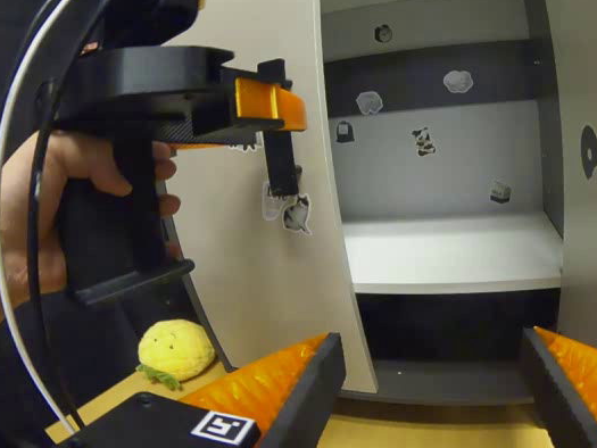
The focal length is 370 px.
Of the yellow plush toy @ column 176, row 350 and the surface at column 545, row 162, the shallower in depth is the surface at column 545, row 162.
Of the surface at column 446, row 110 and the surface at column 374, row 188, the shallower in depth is the surface at column 446, row 110.
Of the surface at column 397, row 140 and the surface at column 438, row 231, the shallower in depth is the surface at column 438, row 231.
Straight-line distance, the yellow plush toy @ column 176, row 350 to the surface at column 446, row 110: 0.707m.
